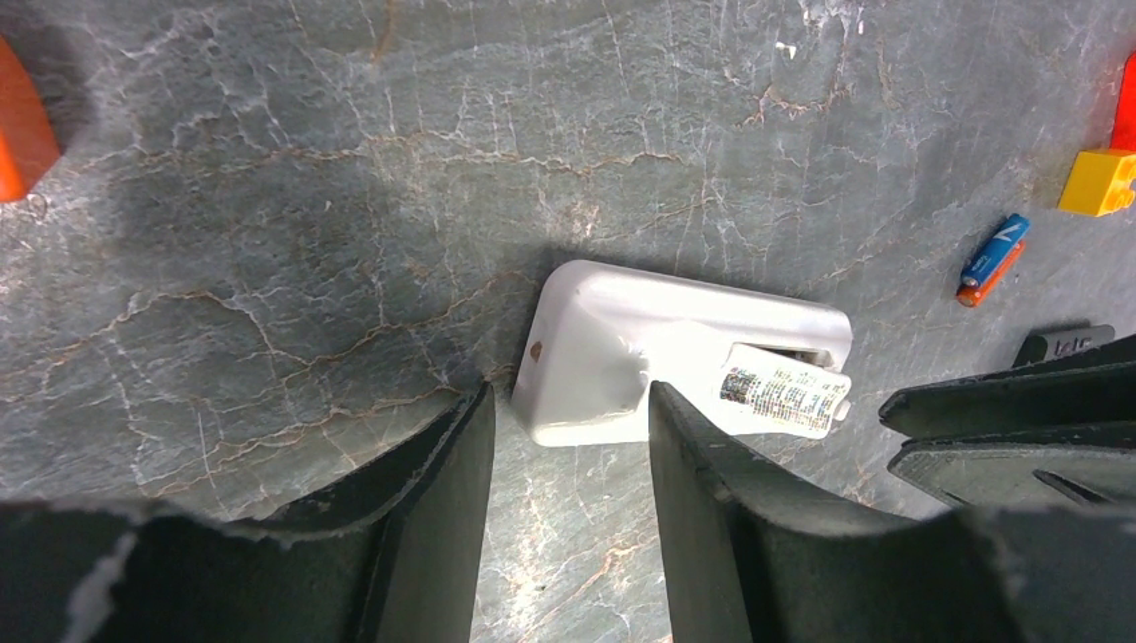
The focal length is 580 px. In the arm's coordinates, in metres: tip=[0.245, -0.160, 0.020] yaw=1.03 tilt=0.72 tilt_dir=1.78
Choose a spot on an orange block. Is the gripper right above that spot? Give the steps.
Orange block: pixel (36, 144)
Where the gripper would land: (569, 395)
Gap right in the picture ≈ -0.085 m
Gap up in the picture ≈ 0.068 m
Picture right, in the arm's axes = (cos(yaw), sin(yaw)) = (cos(1.03), sin(1.03)) = (0.515, 0.857)
Picture up, in the arm's axes = (-sin(yaw), cos(yaw)) = (-0.857, 0.515)
Move = gap right * picture right + gap up * picture up = -0.085 * (0.515, 0.857) + 0.068 * (-0.857, 0.515) = (-0.102, -0.038) m
Goal = tip + move = (0.245, -0.160) + (-0.102, -0.038) = (0.143, -0.198) m
Distance to move = sqrt((-0.102)^2 + (-0.038)^2) = 0.109 m
Lined up (within 0.02 m)? 0.109 >= 0.02, so no
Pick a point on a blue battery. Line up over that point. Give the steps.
Blue battery: pixel (991, 255)
Where the gripper would land: (569, 395)
Gap right in the picture ≈ 0.251 m
Gap up in the picture ≈ -0.006 m (measured parallel to the ground, though from here the point appears above the landing spot)
Picture right, in the arm's axes = (cos(yaw), sin(yaw)) = (cos(1.03), sin(1.03)) = (0.515, 0.857)
Picture up, in the arm's axes = (-sin(yaw), cos(yaw)) = (-0.857, 0.515)
Move = gap right * picture right + gap up * picture up = 0.251 * (0.515, 0.857) + (-0.006) * (-0.857, 0.515) = (0.134, 0.212) m
Goal = tip + move = (0.245, -0.160) + (0.134, 0.212) = (0.379, 0.052) m
Distance to move = sqrt(0.134^2 + 0.212^2) = 0.251 m
Lined up to begin with (within 0.02 m)? 0.251 >= 0.02, so no
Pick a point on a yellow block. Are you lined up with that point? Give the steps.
Yellow block: pixel (1099, 193)
Where the gripper would land: (569, 395)
Gap right in the picture ≈ 0.333 m
Gap up in the picture ≈ 0.017 m
Picture right, in the arm's axes = (cos(yaw), sin(yaw)) = (cos(1.03), sin(1.03)) = (0.515, 0.857)
Picture up, in the arm's axes = (-sin(yaw), cos(yaw)) = (-0.857, 0.515)
Move = gap right * picture right + gap up * picture up = 0.333 * (0.515, 0.857) + 0.017 * (-0.857, 0.515) = (0.157, 0.294) m
Goal = tip + move = (0.245, -0.160) + (0.157, 0.294) = (0.402, 0.134) m
Distance to move = sqrt(0.157^2 + 0.294^2) = 0.333 m
Lined up (within 0.02 m)? 0.333 >= 0.02, so no
